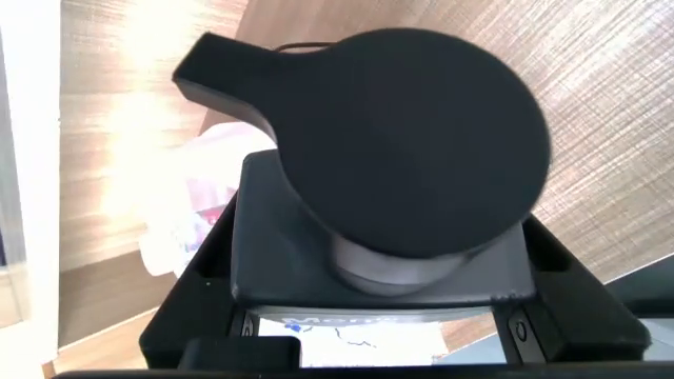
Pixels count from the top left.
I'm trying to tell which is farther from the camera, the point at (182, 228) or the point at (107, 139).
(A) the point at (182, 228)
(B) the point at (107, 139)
B
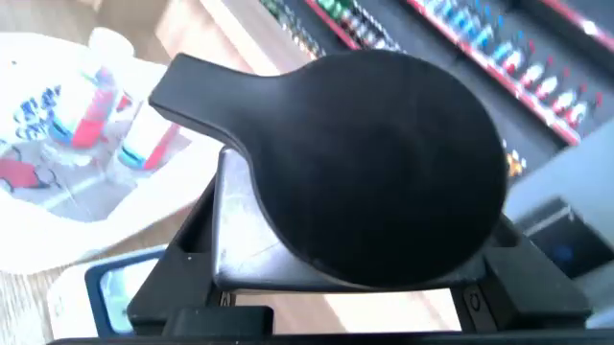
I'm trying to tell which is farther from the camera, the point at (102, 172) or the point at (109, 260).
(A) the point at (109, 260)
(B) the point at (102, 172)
B
